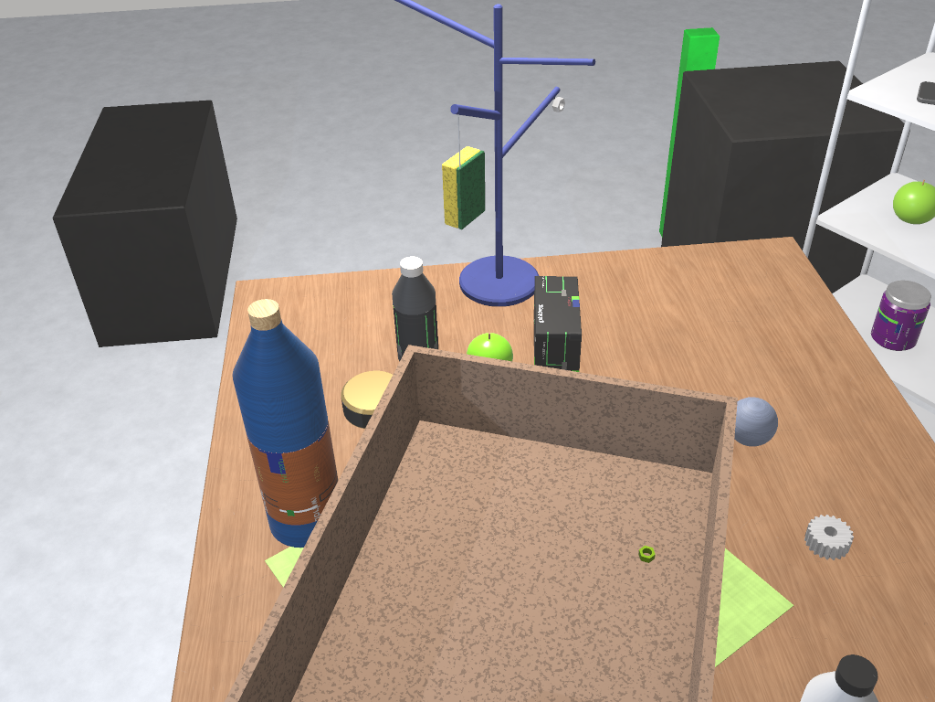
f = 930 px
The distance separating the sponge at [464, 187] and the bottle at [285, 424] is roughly 47.7 centimeters.
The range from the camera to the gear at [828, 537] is 103.7 centimeters.
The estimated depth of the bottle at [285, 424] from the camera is 94.5 centimeters.
